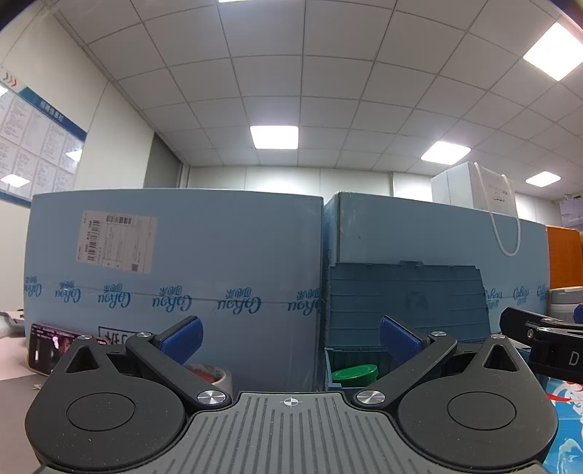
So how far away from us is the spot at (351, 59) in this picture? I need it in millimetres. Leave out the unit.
1794
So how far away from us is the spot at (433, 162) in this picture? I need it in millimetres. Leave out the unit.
3537
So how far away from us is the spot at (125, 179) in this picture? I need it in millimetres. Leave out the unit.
2498
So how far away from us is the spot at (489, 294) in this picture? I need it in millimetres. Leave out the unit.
330
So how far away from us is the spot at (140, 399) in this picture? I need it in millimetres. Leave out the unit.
54
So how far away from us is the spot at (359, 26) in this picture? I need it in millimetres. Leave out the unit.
1413
